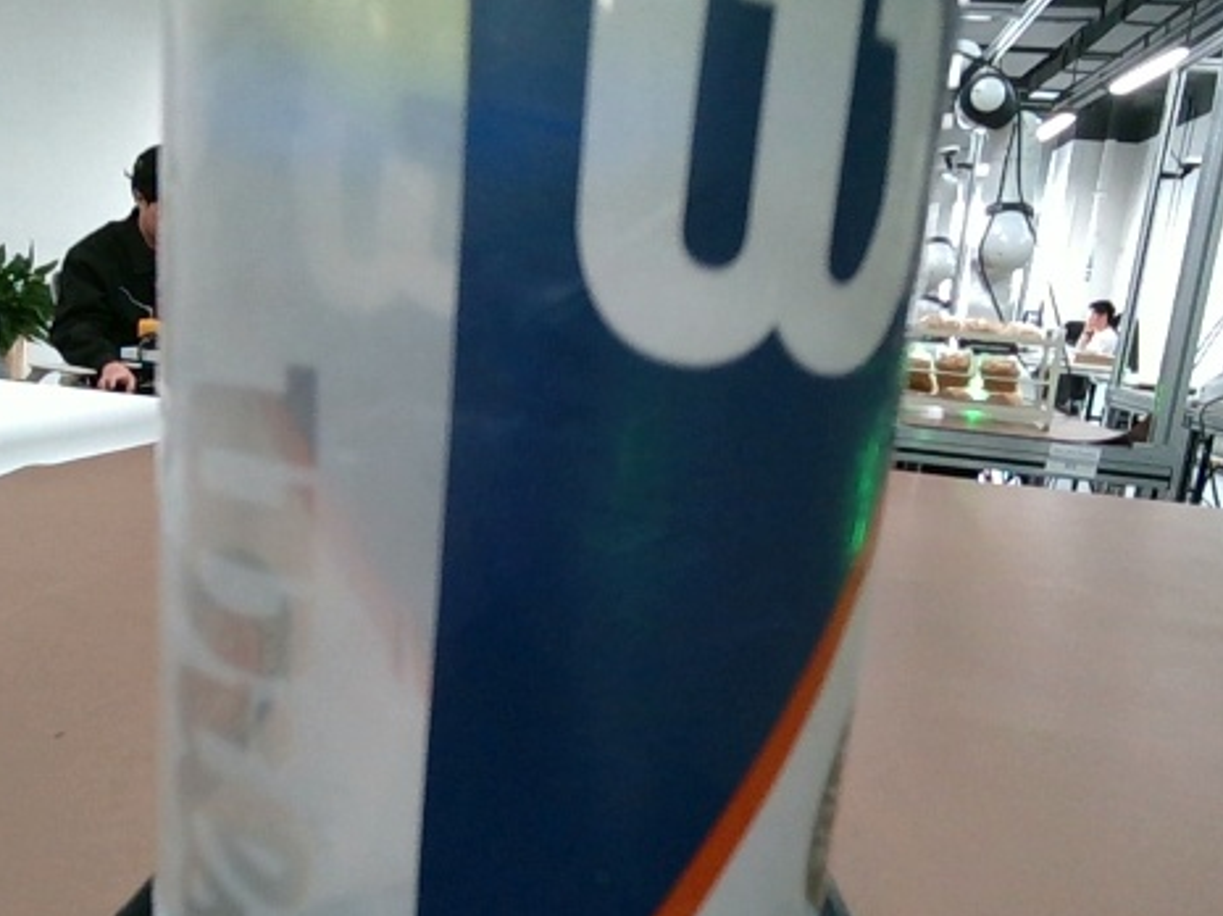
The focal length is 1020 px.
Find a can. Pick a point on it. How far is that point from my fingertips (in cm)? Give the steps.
Where the fingertips would meet: at (504, 897), depth ≈ 16.4 cm
Can: at (551, 159), depth ≈ 6.8 cm
Ahead = object depth − fingertip depth = 6.8 − 16.4 = -9.6 cm
Right of the fingertips ≈ 0.9 cm
Down from the fingertips ≈ -8.6 cm
Straight-line distance = √(ahead² + right² + down²) = √((-9.6)² + 0.9² + (-8.6)²) = 12.9 cm
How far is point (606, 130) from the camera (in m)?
0.07
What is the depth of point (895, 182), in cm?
7.8
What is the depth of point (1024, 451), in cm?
174.1
